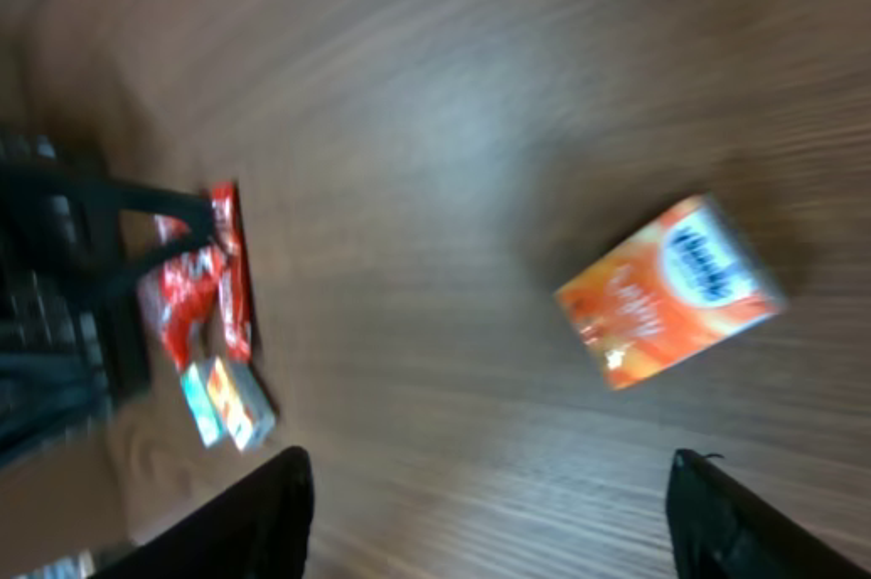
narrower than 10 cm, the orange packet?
yes
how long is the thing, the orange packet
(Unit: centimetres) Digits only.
7.5
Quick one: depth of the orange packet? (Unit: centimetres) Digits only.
21.0
